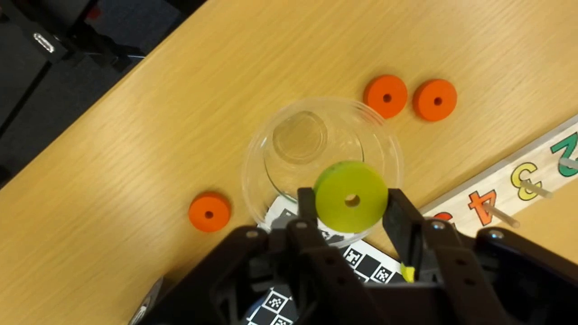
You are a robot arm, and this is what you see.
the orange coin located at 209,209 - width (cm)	3.7
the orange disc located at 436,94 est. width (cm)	3.8
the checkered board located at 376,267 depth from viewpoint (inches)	13.2
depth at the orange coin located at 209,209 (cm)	29.7
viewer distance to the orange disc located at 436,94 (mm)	287
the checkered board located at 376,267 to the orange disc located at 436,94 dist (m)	0.177
